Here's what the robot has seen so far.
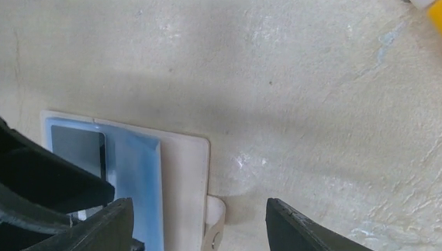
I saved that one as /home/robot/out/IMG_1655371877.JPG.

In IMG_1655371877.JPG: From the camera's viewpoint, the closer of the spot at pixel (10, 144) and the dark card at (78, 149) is the spot at pixel (10, 144).
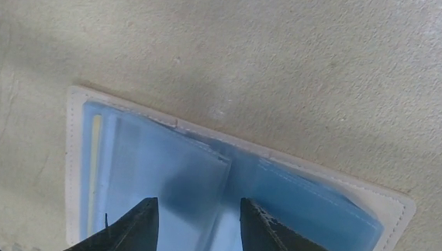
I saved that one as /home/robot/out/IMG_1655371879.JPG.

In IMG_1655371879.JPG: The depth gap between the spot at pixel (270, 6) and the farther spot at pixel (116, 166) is 0.04 m.
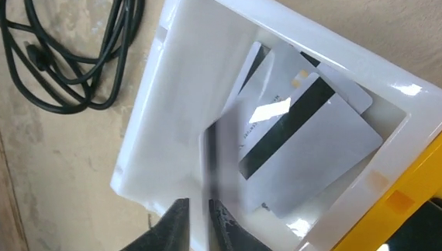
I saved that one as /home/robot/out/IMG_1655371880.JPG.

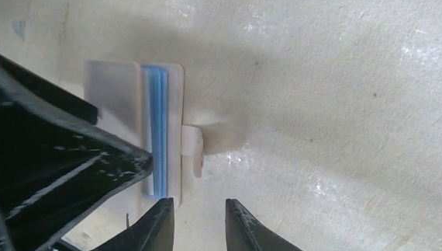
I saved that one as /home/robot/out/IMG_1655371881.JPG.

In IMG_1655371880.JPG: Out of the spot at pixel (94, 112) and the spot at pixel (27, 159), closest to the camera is the spot at pixel (94, 112).
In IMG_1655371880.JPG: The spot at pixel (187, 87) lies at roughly 0.19 m from the camera.
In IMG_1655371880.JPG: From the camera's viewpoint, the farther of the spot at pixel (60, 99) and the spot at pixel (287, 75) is the spot at pixel (60, 99).
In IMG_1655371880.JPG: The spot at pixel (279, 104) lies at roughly 0.21 m from the camera.
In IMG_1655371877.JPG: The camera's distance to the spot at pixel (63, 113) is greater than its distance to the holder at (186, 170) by 0.04 m.
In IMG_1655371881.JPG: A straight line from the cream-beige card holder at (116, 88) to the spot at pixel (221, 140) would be 0.08 m long.
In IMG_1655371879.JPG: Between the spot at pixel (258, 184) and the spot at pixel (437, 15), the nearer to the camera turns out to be the spot at pixel (437, 15).
